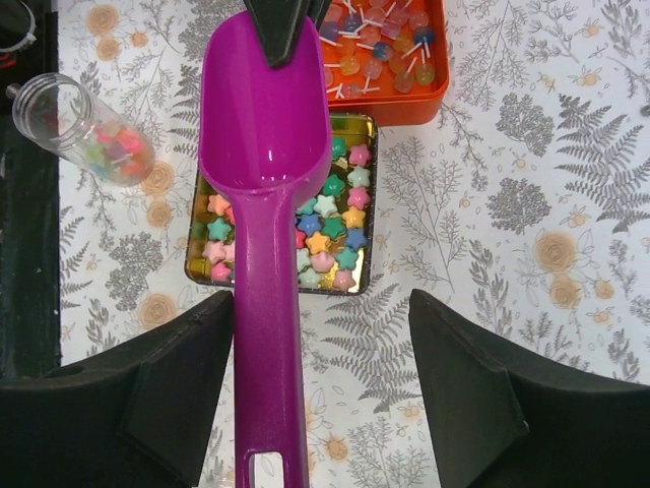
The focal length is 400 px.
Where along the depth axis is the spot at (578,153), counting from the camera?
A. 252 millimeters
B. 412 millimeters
B
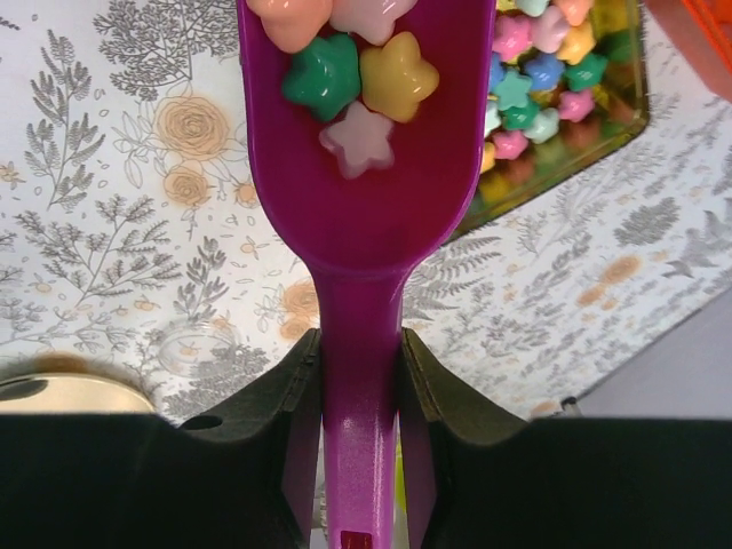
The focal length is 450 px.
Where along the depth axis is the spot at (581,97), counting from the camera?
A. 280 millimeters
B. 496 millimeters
A
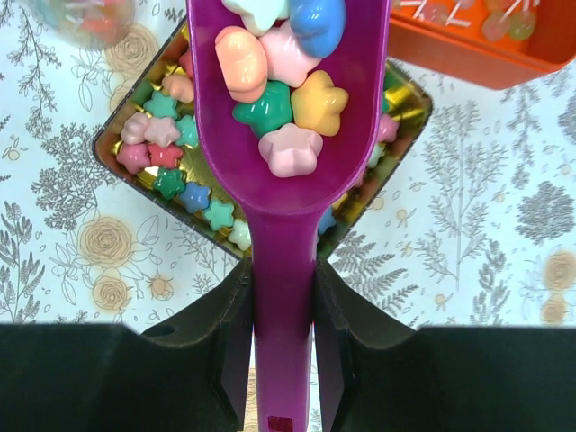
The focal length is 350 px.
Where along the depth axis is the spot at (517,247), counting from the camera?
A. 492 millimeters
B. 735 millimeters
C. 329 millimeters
C
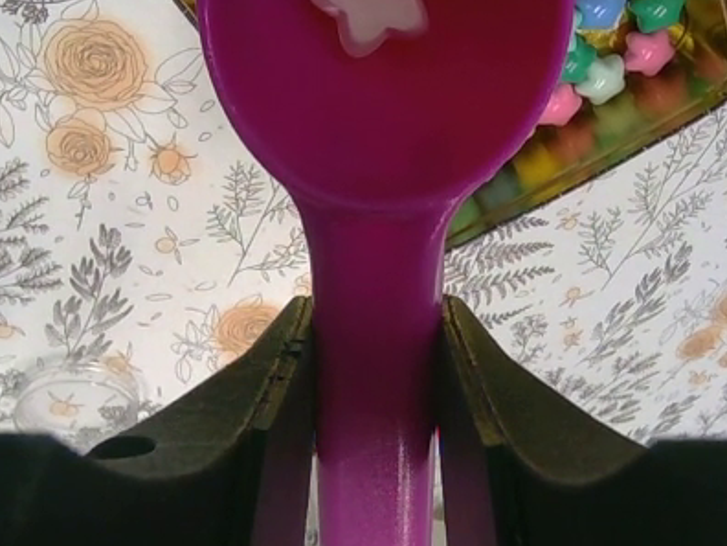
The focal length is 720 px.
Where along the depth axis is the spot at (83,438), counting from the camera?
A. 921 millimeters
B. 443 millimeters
B
